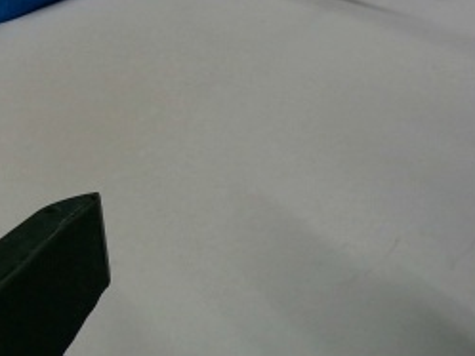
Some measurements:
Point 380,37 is 0.0 cm above the table.
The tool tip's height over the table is 4.1 cm.
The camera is 13.4 cm above the table.
